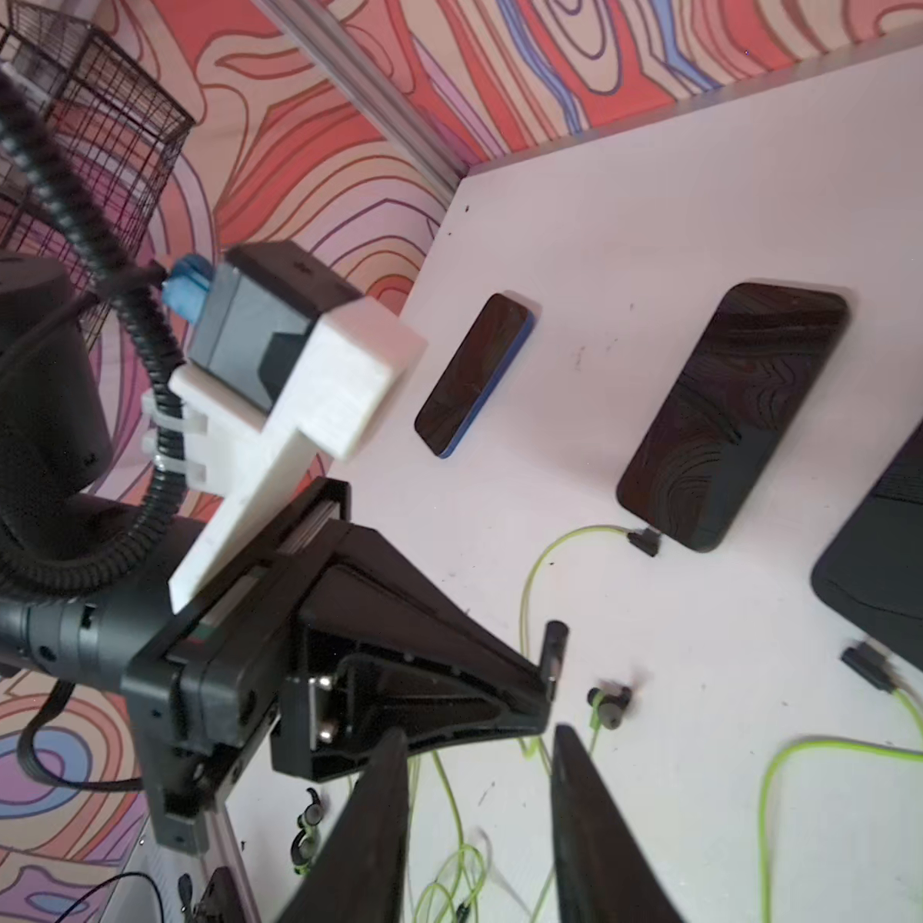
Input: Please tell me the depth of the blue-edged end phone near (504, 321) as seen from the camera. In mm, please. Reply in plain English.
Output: Relative to the camera, the blue-edged end phone sits at a depth of 472 mm.
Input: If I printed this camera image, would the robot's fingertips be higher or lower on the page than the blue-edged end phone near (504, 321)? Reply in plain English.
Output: In the camera image, the robot's fingertips appear lower than the blue-edged end phone near (504, 321).
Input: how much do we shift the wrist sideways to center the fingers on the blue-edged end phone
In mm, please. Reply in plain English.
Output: The horizontal offset in the image from the tool tip to the blue-edged end phone is 16 mm to the right.
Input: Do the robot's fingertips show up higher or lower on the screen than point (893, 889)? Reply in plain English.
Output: The robot's fingertips are higher in the photo.
